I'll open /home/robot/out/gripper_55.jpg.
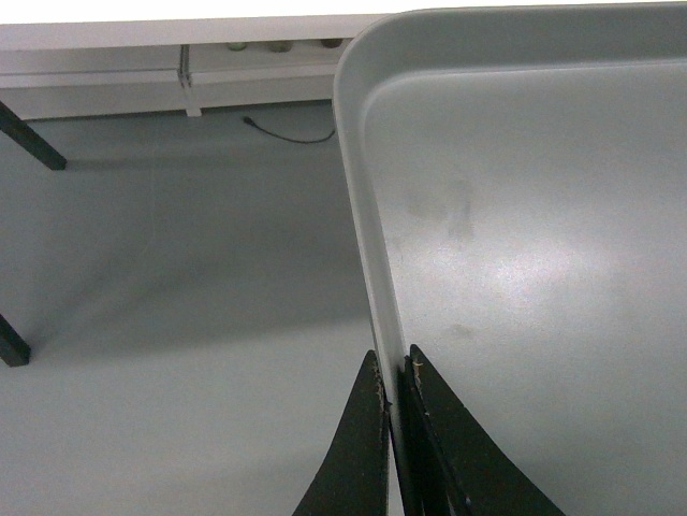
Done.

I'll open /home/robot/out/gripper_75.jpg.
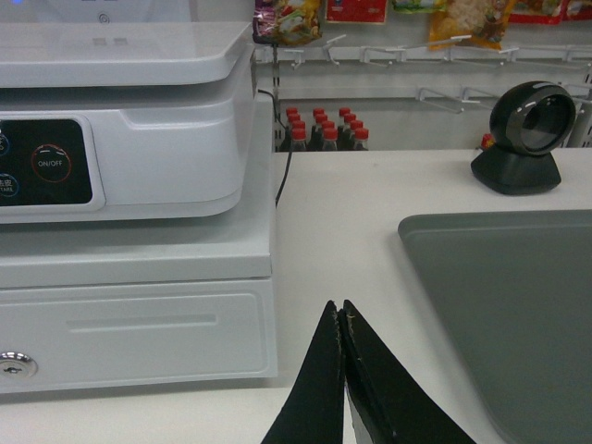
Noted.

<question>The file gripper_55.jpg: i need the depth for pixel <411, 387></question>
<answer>Approximately 0.084 metres.</answer>
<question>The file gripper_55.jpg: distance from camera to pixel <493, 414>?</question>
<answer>Estimated at 0.099 metres.</answer>
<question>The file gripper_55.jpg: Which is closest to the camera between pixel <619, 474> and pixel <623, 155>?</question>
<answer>Pixel <619, 474>, by the look of it.</answer>
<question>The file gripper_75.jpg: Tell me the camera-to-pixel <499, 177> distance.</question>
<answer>About 0.499 metres from the camera.</answer>
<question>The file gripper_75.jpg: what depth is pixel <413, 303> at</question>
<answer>Depth: 0.318 metres.</answer>
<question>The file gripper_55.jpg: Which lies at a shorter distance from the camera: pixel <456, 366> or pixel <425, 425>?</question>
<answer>Pixel <425, 425> sits closer.</answer>
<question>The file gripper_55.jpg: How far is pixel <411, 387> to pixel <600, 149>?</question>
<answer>My estimate is 0.104 metres.</answer>
